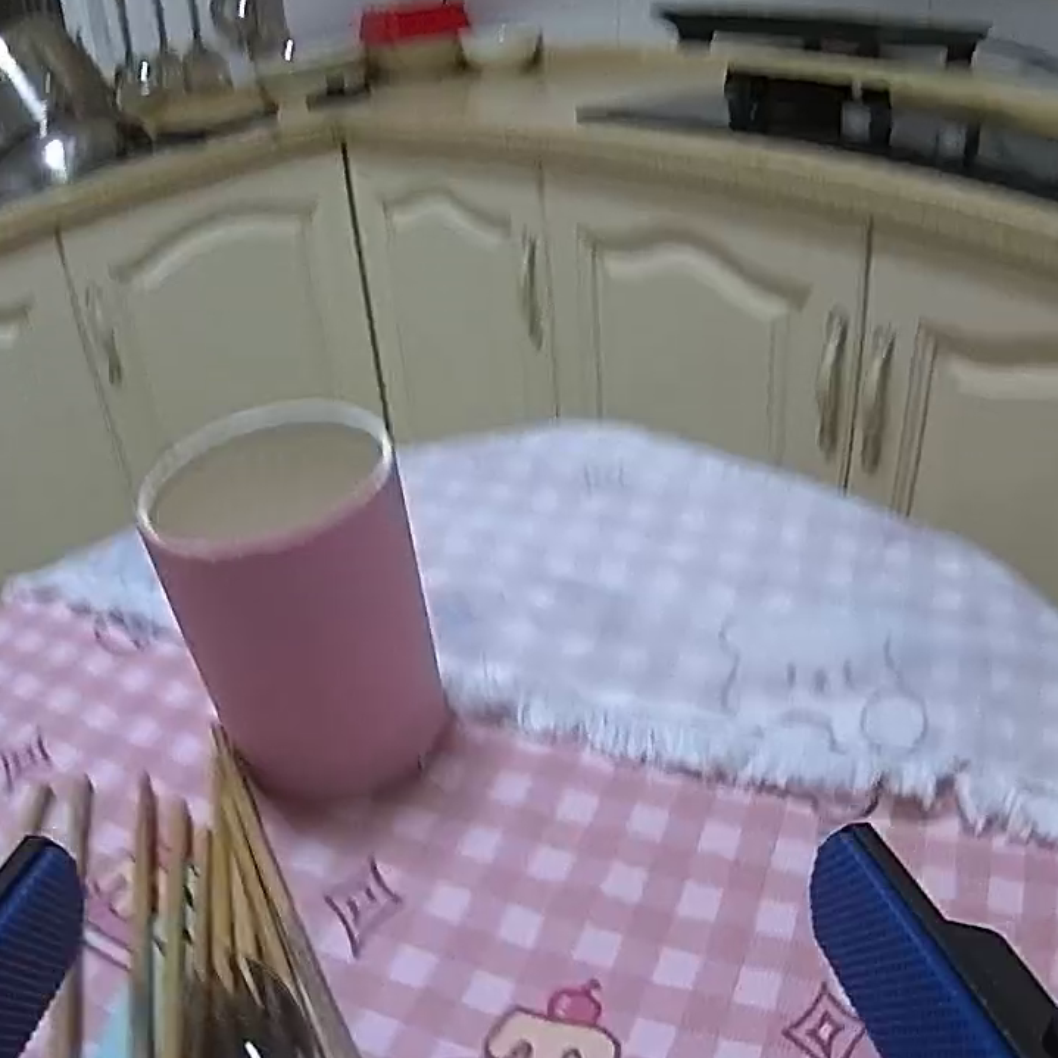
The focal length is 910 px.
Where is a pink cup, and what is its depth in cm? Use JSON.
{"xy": [281, 661], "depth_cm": 26.7}
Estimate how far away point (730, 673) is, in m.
0.327
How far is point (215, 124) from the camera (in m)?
1.137
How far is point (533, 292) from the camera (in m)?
1.045
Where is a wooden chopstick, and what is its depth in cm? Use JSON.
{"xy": [281, 920], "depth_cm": 25.5}
